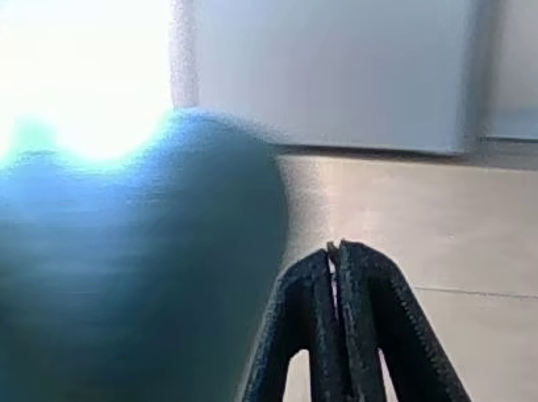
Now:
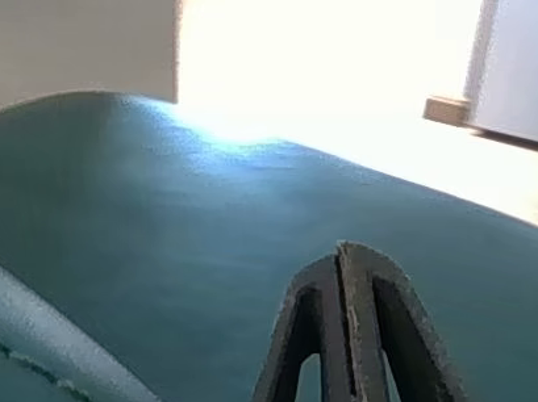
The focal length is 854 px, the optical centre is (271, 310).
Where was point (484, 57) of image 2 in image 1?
[191, 67]
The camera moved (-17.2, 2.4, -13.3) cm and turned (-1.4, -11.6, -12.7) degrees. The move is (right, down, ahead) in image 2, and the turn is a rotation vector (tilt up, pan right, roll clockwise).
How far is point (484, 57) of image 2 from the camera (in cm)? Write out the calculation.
In image 1: (191, 67)
Lens distortion: small
Without the rotation = (191, 67) rotated by (1.4, 11.6, 12.7) degrees = (422, 50)
Disparity in x = 422 − 484 = -62 px
Pixels from centre = 422 − 271 = 151 px
Depth = (focal length × move right − pixels from centre × move ahead) / disparity = (854 × (-17.2) − 151 × (-13.3)) / (-62) = (-14688.8 − (-2008.3)) / (-62) = -12680.5 / (-62) = 204.5 cm
